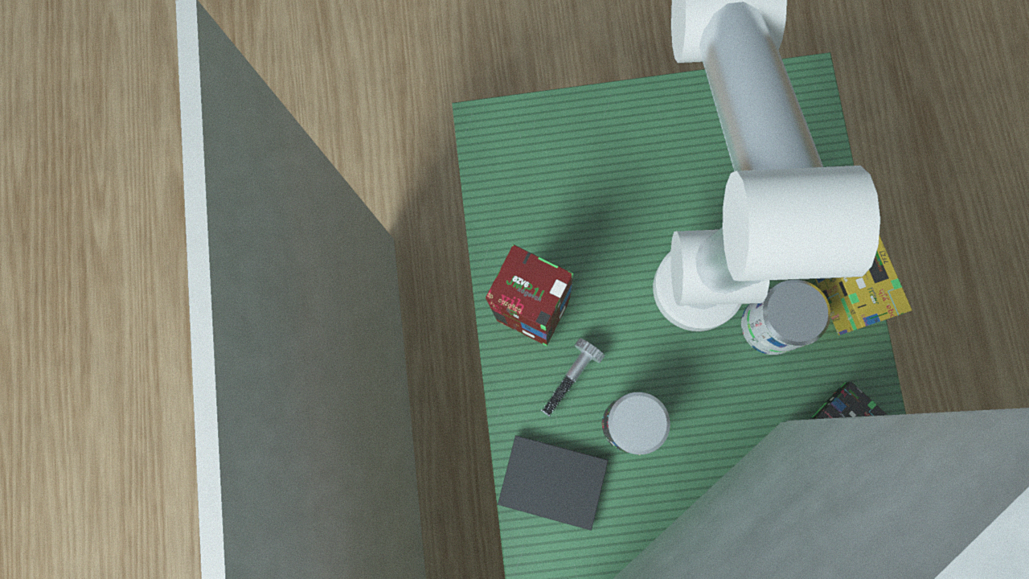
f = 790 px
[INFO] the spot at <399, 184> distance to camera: 1749 millimeters.
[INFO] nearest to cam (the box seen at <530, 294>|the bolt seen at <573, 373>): The box.
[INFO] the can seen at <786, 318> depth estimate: 870 millimeters.
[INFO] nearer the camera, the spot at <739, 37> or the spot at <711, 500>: The spot at <739, 37>.
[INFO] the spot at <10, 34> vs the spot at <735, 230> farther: The spot at <10, 34>.
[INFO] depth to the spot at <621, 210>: 1014 millimeters.
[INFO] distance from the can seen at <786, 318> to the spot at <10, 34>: 1892 millimeters.
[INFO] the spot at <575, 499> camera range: 933 millimeters.
